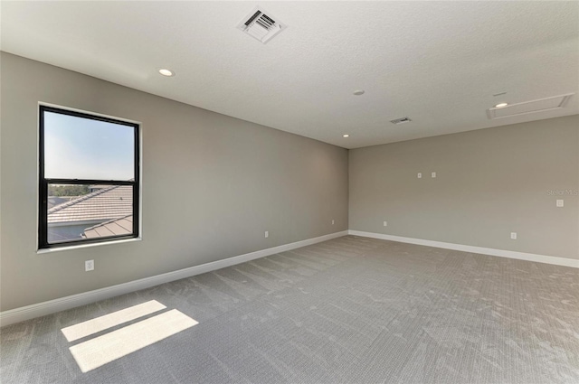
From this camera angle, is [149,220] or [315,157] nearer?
[149,220]

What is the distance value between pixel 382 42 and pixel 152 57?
7.17 feet

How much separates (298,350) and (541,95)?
4.43 m

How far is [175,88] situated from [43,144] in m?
1.50

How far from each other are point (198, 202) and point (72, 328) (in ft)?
6.26

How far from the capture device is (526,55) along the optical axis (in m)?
2.20

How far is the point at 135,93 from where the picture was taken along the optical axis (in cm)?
294

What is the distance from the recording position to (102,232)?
2807 mm

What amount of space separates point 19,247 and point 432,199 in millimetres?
6888

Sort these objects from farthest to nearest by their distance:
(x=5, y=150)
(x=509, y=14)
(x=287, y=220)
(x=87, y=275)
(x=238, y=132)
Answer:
1. (x=287, y=220)
2. (x=238, y=132)
3. (x=87, y=275)
4. (x=5, y=150)
5. (x=509, y=14)

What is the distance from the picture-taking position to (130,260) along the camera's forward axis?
289 centimetres

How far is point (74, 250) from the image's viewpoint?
253 cm

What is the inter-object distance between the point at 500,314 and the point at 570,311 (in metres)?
0.82

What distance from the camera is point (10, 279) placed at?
7.22 ft

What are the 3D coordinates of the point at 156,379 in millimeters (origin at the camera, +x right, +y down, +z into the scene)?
(-916, 1294, 1565)

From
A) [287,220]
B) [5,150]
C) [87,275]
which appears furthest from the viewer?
[287,220]

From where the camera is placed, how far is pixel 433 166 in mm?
5395

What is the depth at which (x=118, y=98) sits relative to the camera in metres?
2.81

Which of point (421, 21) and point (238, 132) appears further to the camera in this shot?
point (238, 132)

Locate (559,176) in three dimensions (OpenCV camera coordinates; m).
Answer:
(4.84, -0.28, 4.06)

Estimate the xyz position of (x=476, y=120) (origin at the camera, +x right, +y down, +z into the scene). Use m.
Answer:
(3.46, -1.32, 4.20)

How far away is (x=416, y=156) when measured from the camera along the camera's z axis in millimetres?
5652
